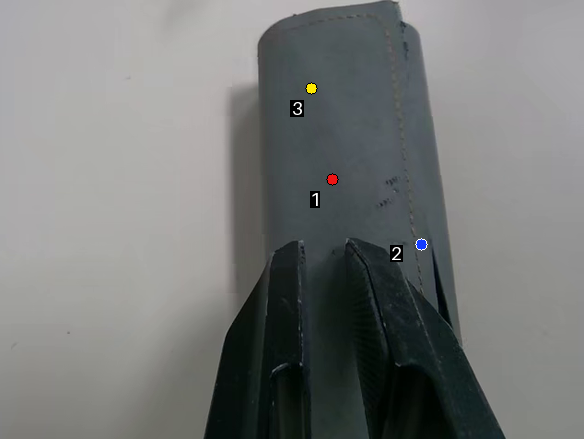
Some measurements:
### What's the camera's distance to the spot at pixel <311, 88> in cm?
11.5

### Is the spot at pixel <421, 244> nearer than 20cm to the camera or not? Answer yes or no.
yes

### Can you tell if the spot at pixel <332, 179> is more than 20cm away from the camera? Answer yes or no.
no

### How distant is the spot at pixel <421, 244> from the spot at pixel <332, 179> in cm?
3.1

